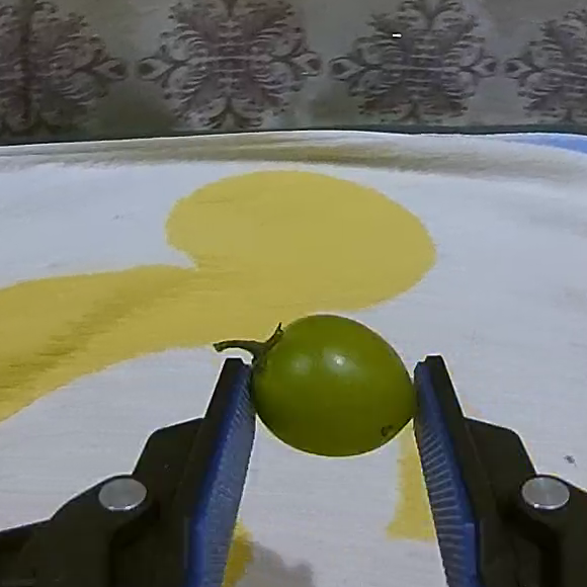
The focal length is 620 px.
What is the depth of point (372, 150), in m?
0.431
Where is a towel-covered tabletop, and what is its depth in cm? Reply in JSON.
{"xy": [543, 258], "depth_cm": 35.5}
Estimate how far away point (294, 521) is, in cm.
21.5
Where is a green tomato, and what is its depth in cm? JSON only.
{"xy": [333, 385], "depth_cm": 11.1}
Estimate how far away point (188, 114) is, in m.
0.487
